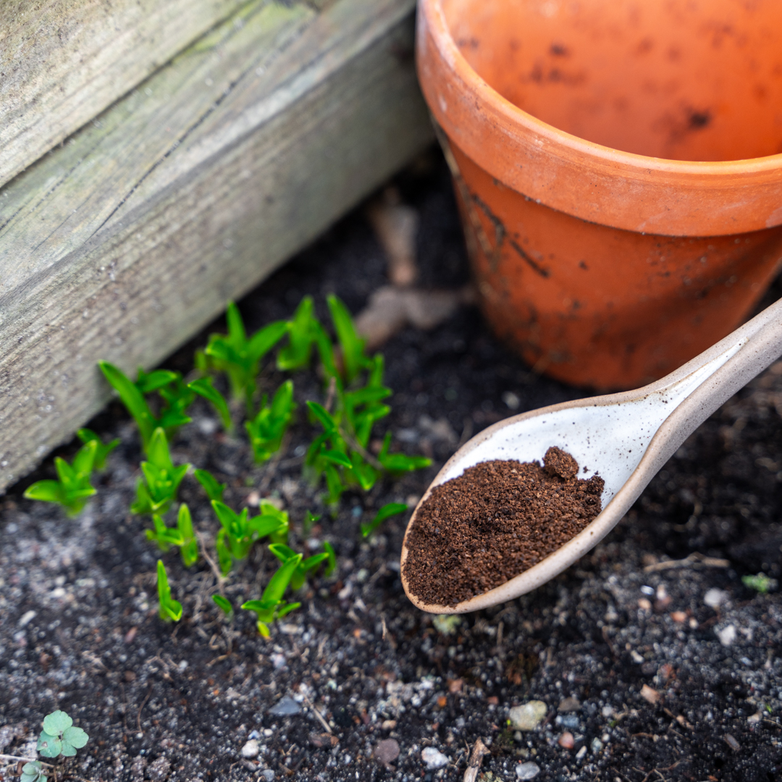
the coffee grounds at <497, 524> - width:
2.8 cm
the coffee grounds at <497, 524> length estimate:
5.3 cm
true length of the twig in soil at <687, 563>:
2.3 cm
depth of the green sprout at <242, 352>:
30.0 cm
